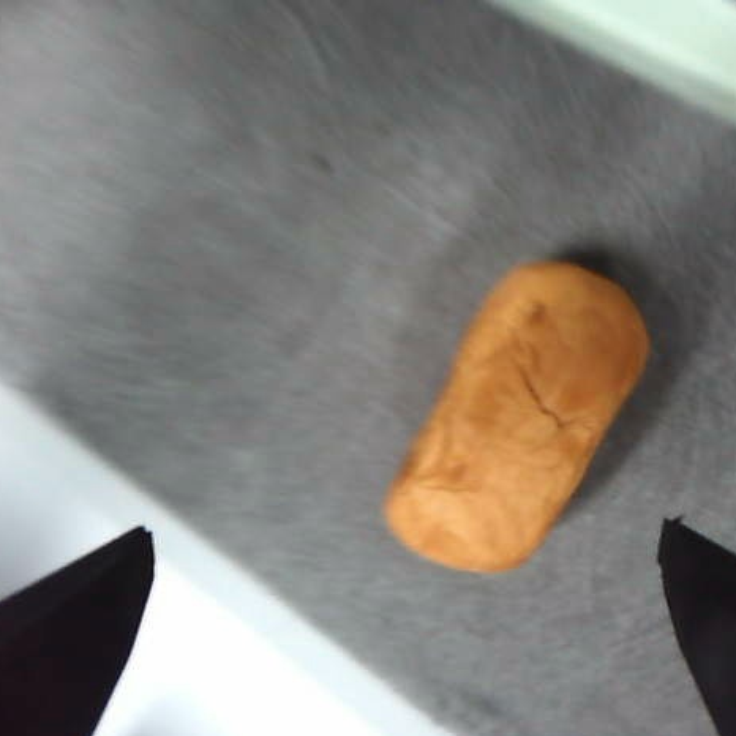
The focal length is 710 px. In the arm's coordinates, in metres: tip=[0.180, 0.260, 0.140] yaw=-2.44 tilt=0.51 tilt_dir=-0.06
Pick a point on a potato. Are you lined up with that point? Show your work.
Potato: at (520, 414)
Spot straight below the gripper: (502, 486)
Offset right in the image ≈ 0.004 m
Offset up in the image ≈ 0.019 m
Image right, in the arm's axes = (cos(yaw), sin(yaw)) = (cos(-2.44), sin(-2.44)) = (-0.764, -0.645)
Image up, in the arm's axes = (-sin(yaw), cos(yaw)) = (0.645, -0.764)
Move = offset right × image right + offset up × image up = 0.004 × (-0.764, -0.645) + 0.019 × (0.645, -0.764) = (0.009, -0.017) m
Goal = tip + move = (0.180, 0.260) + (0.009, -0.017) = (0.189, 0.243) m
Distance to move = √(0.009² + (-0.017)²) = 0.019 m
Lined up (within 0.02 m)? 0.019 < 0.02, so yes
